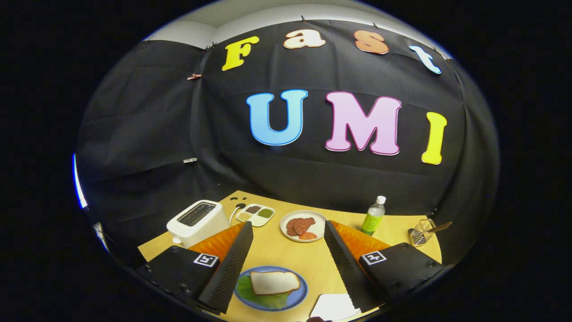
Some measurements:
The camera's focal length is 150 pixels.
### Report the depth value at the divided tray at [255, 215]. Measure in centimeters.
60.2 cm

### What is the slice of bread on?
A blue plate

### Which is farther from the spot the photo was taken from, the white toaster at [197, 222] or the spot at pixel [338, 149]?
the spot at pixel [338, 149]

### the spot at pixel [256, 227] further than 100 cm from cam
no

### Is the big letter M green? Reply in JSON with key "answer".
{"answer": "no"}

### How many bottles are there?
There is one bottle.

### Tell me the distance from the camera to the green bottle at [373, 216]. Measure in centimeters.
39.0 cm

